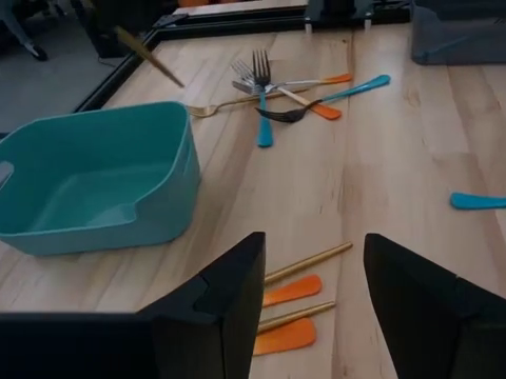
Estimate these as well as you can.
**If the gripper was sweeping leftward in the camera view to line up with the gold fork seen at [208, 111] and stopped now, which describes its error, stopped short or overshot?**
Stopped short.

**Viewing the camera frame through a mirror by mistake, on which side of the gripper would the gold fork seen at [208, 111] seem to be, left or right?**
Right.

